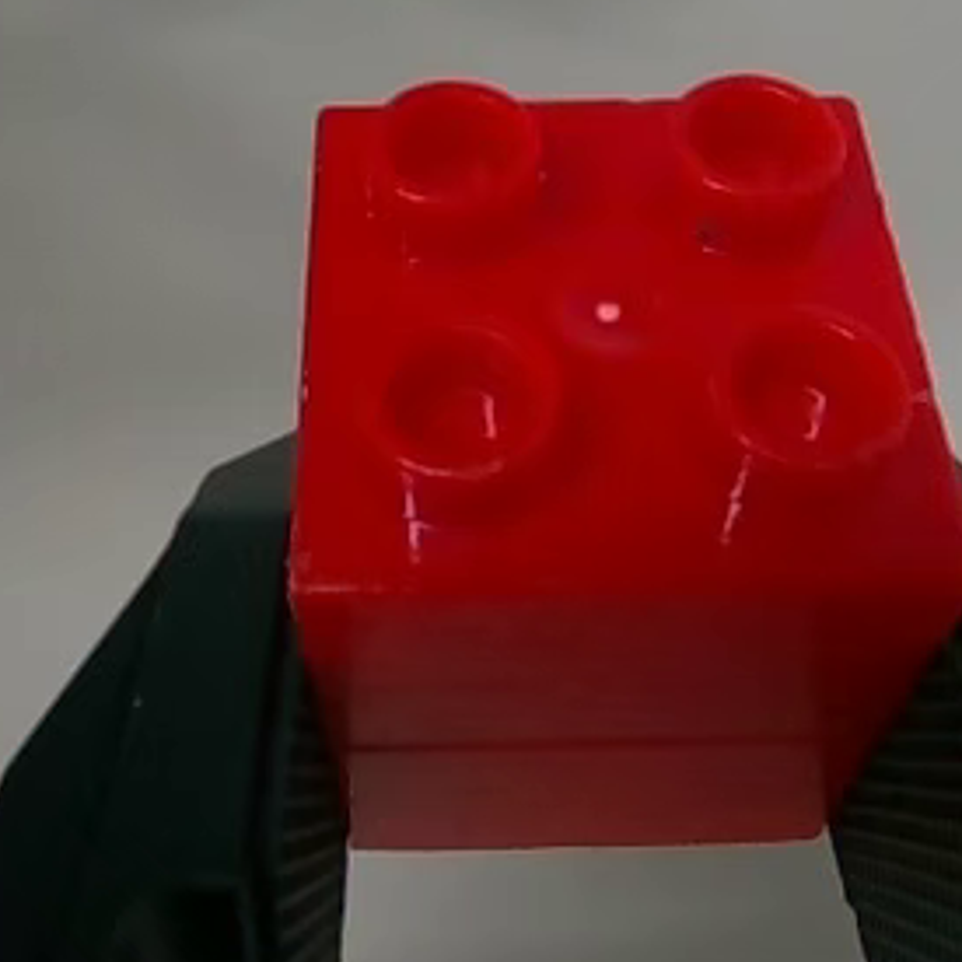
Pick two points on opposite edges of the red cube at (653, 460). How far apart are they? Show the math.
Physical size ≈ 3.2 cm
Endpoints: (299, 469), (950, 454)
Size in pixels = √((950 - 299)² + (469 - 454)²) = 651 px
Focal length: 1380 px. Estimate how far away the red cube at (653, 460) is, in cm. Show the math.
Depth = focal length × physical size / size in pixels = 1380 × 3.2 / 651 = 6.8 cm
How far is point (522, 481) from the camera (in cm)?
6.5
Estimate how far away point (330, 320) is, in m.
0.07
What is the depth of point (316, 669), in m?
0.07
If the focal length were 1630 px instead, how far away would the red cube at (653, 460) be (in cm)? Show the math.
Depth = focal length × physical size / size in pixels = 1630 × 3.2 / 651 = 8.0 cm
